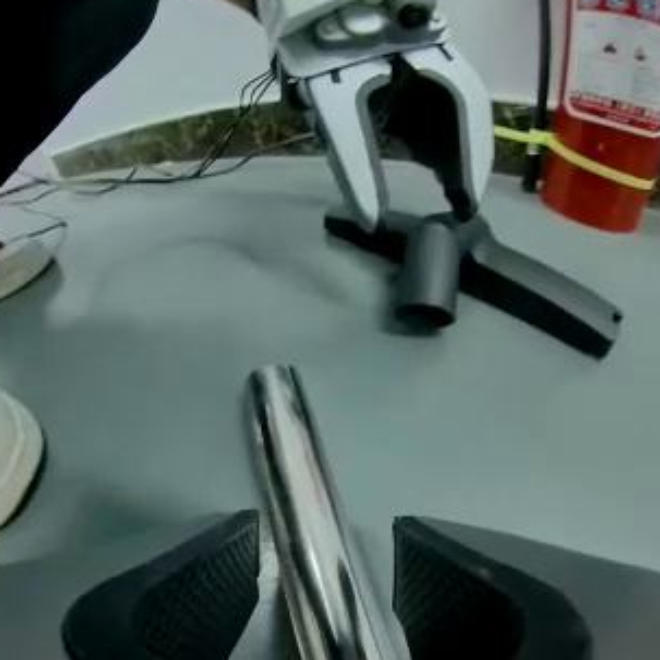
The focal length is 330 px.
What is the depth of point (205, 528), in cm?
8.3
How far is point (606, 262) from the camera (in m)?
0.259
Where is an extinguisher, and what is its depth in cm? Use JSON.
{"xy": [597, 155], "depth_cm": 25.7}
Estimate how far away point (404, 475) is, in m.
0.159
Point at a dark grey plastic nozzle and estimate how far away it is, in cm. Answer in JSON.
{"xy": [430, 279], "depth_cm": 19.4}
